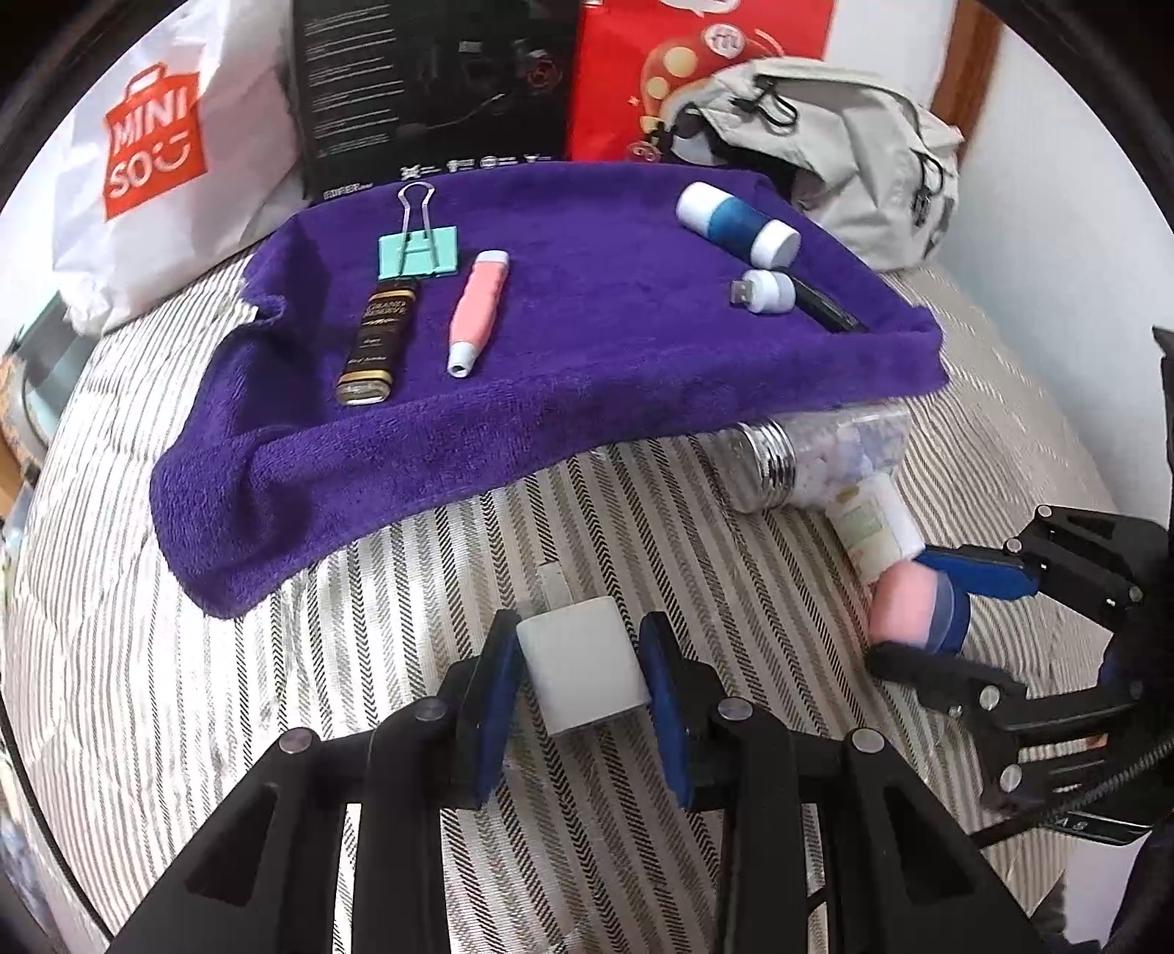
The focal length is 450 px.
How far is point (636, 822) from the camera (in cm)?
10.1
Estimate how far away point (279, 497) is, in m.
0.110
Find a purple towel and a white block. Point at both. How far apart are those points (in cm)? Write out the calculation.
Purple towel: at (617, 339), depth ≈ 18.7 cm
White block: at (580, 660), depth ≈ 9.9 cm
Difference across the image ≈ 11.0 cm
Depth difference = 18.7 − 9.9 = 8.8 cm
Distance = √(difference across the image² + depth difference²) = √(11.0² + 8.8²) = 14.1 cm
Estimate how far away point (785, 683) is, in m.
0.123
